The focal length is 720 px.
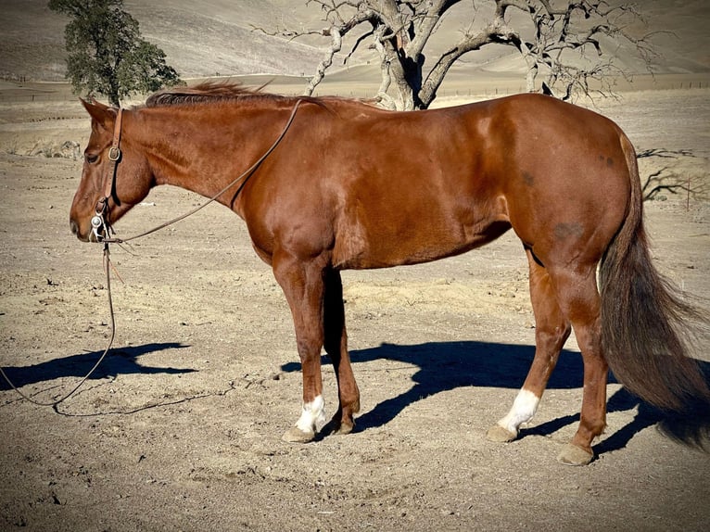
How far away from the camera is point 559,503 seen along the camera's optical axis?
13.8 ft

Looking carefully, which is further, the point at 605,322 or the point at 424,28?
the point at 424,28

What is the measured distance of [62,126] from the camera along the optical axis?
119 feet

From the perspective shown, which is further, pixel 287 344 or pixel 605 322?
pixel 287 344

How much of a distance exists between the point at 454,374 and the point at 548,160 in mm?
2744

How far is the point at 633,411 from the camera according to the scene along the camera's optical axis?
5836mm

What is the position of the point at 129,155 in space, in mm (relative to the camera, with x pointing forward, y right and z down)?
(5336, -1676, -823)

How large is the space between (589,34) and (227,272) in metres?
13.0

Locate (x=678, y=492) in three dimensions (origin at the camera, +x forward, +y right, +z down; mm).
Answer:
(4324, 1950, 1364)

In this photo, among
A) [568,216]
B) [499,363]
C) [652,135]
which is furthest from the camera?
[652,135]

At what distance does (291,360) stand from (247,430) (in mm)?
1774

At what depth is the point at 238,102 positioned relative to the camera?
18.0ft

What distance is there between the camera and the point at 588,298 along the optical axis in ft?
15.3

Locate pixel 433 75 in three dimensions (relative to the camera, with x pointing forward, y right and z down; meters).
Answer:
(18.09, 1.97, -4.80)

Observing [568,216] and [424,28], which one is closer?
[568,216]

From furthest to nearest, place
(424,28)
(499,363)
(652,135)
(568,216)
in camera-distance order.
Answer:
(652,135) → (424,28) → (499,363) → (568,216)

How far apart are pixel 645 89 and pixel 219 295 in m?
56.3

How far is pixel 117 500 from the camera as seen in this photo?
4.30m

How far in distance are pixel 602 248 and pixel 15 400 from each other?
4.79 m

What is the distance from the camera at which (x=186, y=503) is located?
4250mm

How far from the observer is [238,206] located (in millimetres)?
5375

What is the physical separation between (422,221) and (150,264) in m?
7.12

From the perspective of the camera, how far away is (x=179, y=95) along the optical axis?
5.58 m
